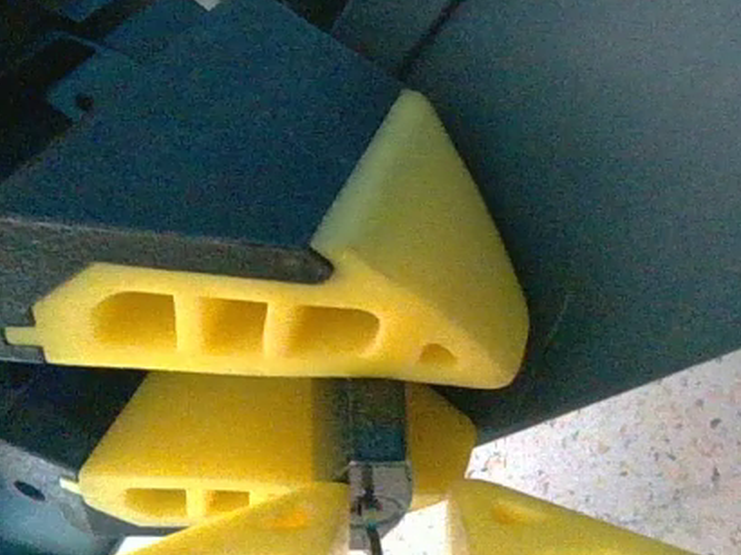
measured fingertip distance to the padlock at (376, 434): 1 centimeter.
